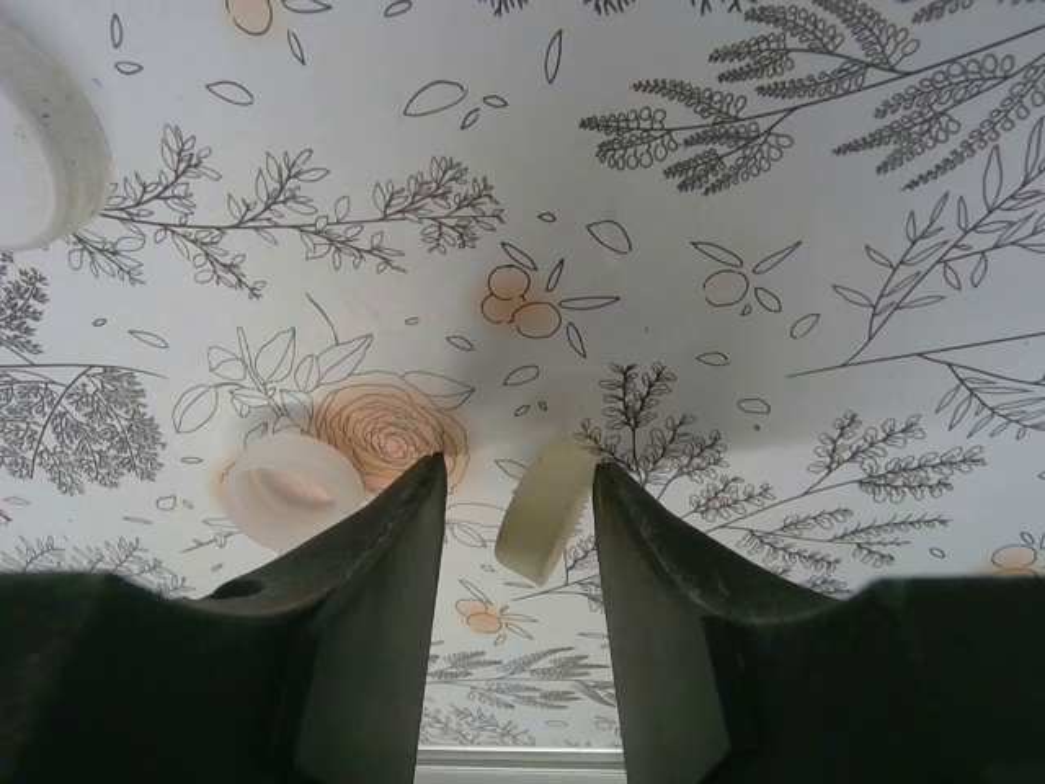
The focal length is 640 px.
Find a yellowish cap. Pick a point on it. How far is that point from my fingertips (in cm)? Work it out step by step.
Where the fingertips would meet: at (518, 472), depth ≈ 14.9 cm
Yellowish cap: at (547, 512), depth ≈ 13.7 cm
Ahead = object depth − fingertip depth = 13.7 − 14.9 = -1.2 cm
Right of the fingertips ≈ 0.6 cm
Down from the fingertips ≈ 0.7 cm
Total distance = √(ahead² + right² + down²) = √((-1.2)² + 0.6² + 0.7²) = 1.5 cm
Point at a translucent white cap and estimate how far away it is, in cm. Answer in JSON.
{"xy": [291, 487], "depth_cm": 16.4}
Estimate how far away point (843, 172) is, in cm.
10.7
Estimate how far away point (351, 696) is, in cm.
6.9
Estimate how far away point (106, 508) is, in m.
0.18
